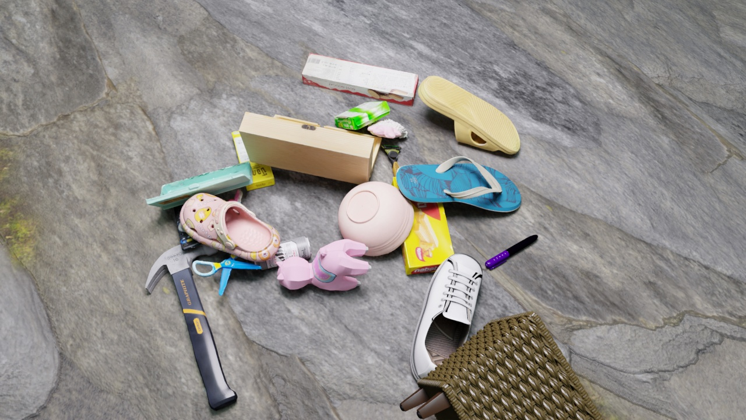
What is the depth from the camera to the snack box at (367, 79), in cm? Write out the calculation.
Edge pixels: (303, 68), (416, 90)
True span parallel to the image plane: about 27.8 cm
Span in pixels = sqrt((416 - 303)^2 + (90 - 68)^2) = 115 px
Focal length: about 530 px
Distance = focal length * true span / span in pixels = 530 * 27.8 / 115 = 128.1 cm
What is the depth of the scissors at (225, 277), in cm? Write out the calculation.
Edge pixels: (195, 273), (260, 266)
True span parallel to the image plane: about 12.0 cm
Span in pixels = sqrt((260 - 195)^2 + (273 - 266)^2) = 65 px
Distance = focal length * true span / span in pixels = 530 * 12.0 / 65 = 97.8 cm
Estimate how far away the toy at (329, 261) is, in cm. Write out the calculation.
Edge pixels: (277, 279), (369, 265)
True span parallel to the image plane: about 16.9 cm
Span in pixels = sqrt((369 - 277)^2 + (279 - 265)^2) = 93 px
Distance = focal length * true span / span in pixels = 530 * 16.9 / 93 = 96.3 cm
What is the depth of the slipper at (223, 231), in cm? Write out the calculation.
Edge pixels: (180, 210), (280, 244)
True span parallel to the image plane: about 18.9 cm
Span in pixels = sqrt((280 - 180)^2 + (244 - 210)^2) = 106 px
Distance = focal length * true span / span in pixels = 530 * 18.9 / 106 = 94.5 cm
